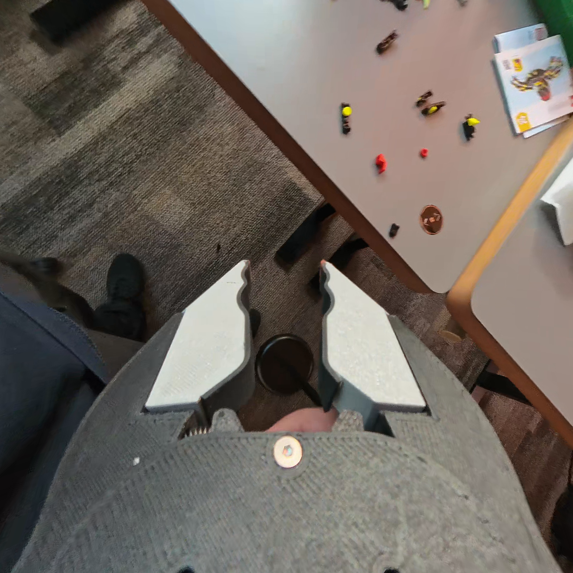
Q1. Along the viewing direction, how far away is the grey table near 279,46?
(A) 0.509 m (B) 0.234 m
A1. (B) 0.234 m

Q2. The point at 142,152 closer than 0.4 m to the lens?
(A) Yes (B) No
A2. (B) No

